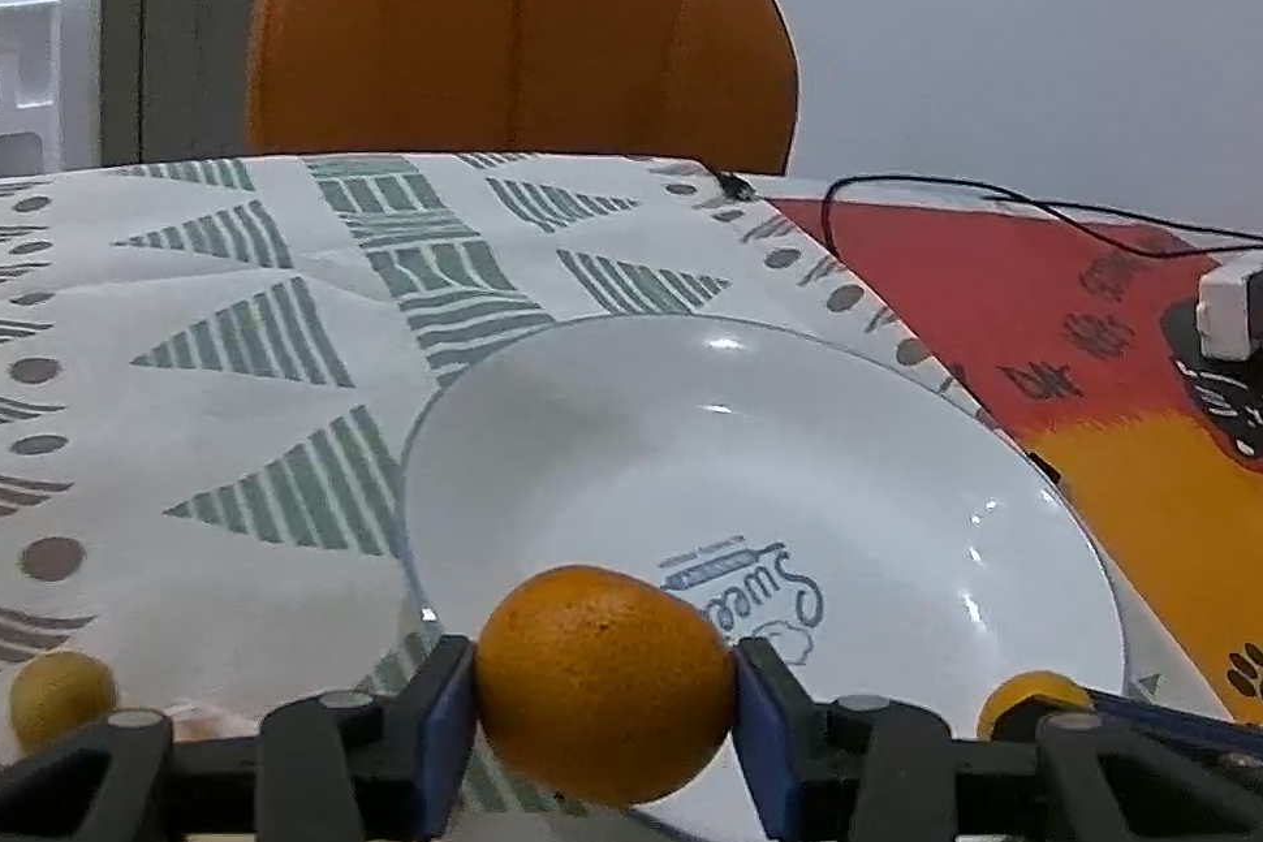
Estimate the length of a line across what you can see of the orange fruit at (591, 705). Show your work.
True size ≈ 3.1 cm
Opposite edges: (551, 786), (651, 586)
Size in the image = sqrt((651 - 551)^2 + (786 - 586)^2) = 224 px
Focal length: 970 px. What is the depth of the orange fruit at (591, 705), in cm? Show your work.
Distance from the camera = focal length * true size / size in the image = 970 * 3.1 / 224 = 13.4 cm
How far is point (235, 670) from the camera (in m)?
0.221
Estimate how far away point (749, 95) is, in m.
0.791
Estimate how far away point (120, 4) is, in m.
1.326
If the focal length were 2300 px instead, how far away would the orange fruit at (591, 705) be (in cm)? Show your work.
Distance from the camera = focal length * true size / size in the image = 2300 * 3.1 / 224 = 31.8 cm
